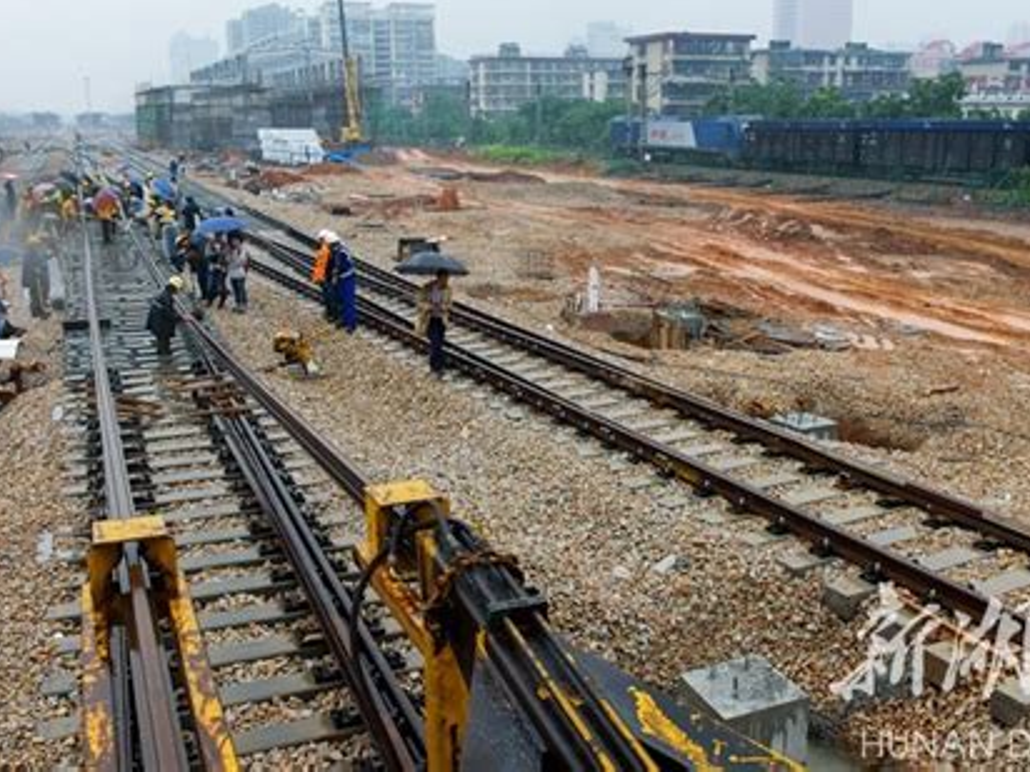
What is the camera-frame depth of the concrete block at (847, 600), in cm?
668.6
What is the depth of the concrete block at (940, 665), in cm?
591.0
